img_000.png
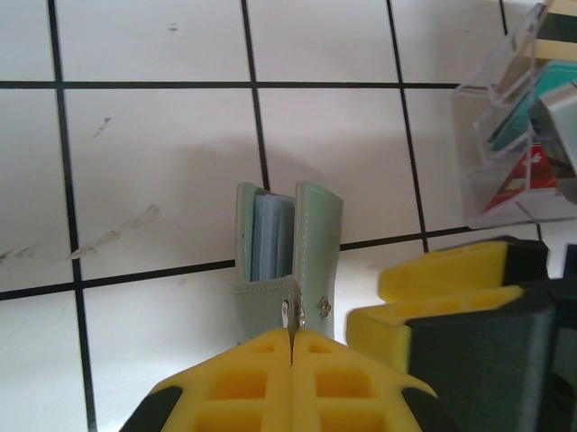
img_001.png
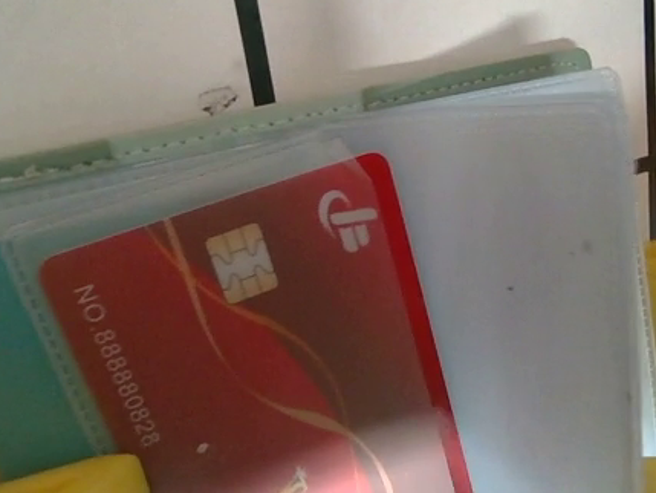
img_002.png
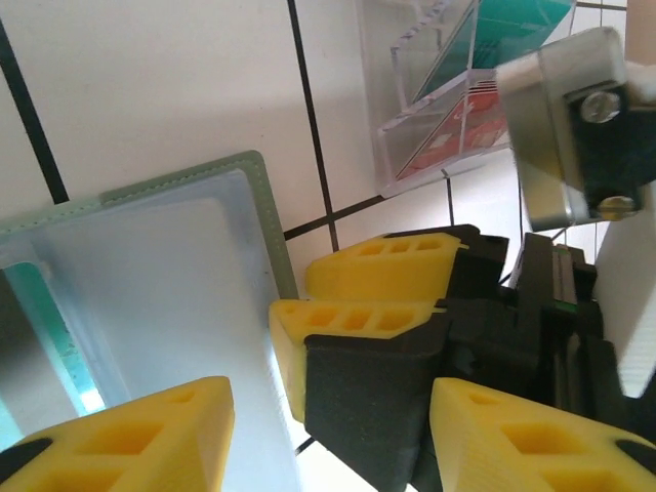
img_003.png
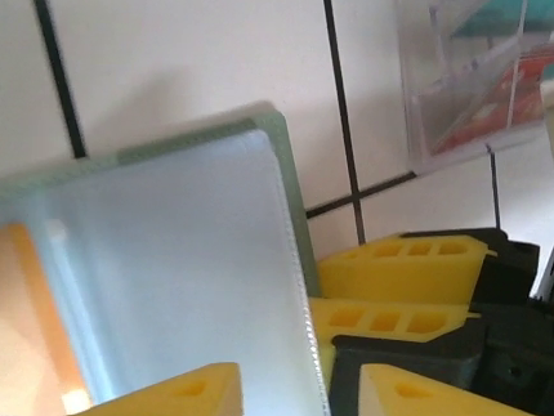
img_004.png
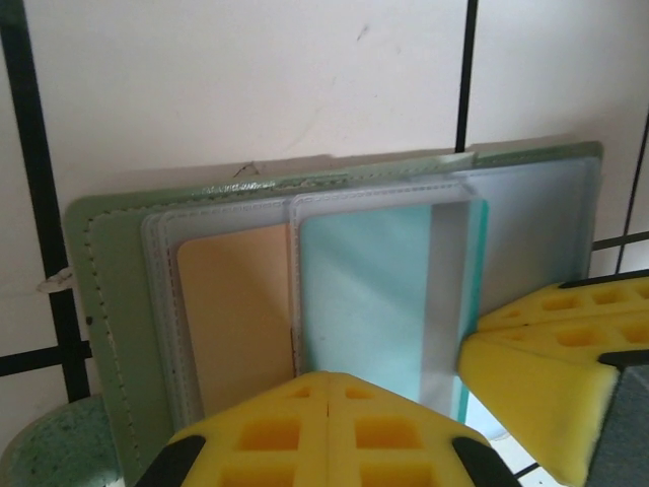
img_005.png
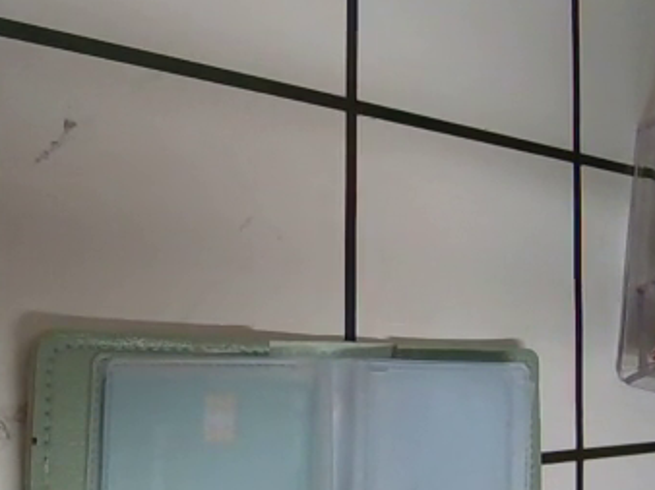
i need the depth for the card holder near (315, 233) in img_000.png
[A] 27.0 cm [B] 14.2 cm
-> B
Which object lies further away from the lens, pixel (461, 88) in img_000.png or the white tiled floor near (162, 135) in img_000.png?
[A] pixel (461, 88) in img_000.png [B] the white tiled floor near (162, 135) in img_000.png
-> A
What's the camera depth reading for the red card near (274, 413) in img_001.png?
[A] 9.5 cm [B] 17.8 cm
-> A
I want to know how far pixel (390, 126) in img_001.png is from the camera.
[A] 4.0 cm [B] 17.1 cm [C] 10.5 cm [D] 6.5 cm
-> C
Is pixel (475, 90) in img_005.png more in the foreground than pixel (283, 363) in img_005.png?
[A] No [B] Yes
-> A
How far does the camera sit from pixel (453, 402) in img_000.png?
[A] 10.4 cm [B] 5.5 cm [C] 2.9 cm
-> A
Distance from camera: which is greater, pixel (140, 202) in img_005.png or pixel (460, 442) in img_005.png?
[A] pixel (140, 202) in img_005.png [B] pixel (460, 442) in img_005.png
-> B
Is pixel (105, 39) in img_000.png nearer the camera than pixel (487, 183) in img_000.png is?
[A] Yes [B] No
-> A
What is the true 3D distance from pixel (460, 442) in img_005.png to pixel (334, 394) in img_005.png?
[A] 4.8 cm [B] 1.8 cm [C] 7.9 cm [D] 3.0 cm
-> A
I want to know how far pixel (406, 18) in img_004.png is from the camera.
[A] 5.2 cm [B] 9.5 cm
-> B
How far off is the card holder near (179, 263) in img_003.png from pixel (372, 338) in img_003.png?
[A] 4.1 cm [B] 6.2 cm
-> B
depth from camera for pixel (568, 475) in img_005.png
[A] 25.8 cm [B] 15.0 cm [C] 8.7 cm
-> A
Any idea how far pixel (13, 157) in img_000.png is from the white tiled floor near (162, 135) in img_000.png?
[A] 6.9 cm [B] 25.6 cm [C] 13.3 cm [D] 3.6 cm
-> A
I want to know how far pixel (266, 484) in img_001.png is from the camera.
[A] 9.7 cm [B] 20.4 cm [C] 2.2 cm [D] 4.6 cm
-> A
